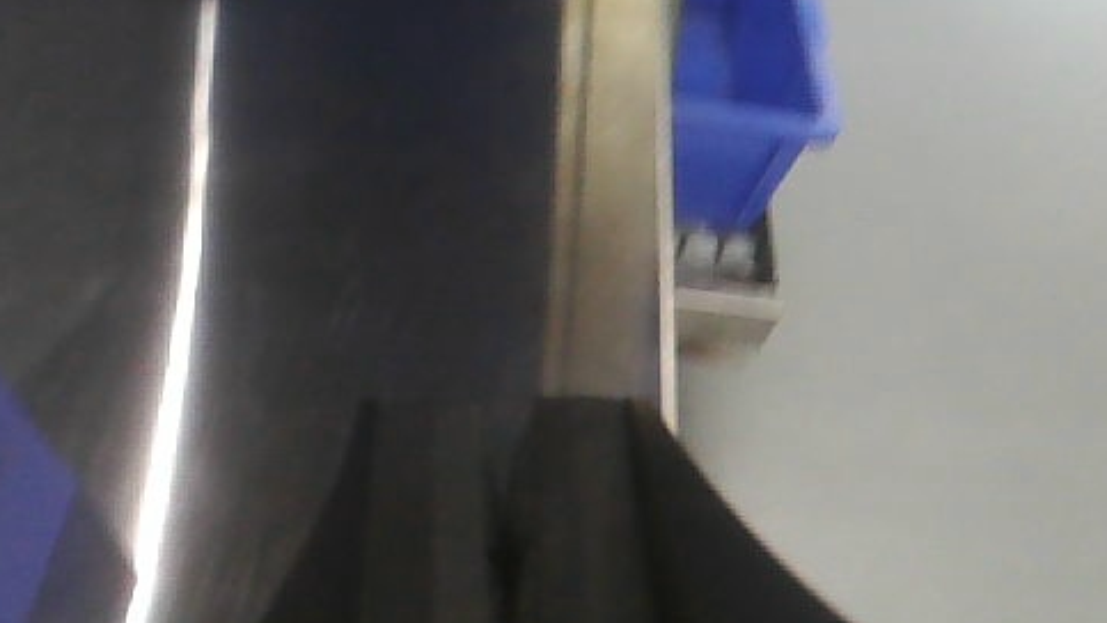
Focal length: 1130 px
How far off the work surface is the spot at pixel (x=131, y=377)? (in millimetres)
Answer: ~0 mm
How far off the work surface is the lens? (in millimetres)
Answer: ~283 mm
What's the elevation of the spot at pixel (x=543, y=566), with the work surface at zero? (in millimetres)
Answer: ~193 mm
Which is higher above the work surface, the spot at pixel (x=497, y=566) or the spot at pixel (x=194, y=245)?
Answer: the spot at pixel (x=497, y=566)
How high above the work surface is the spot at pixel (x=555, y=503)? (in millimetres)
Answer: ~190 mm
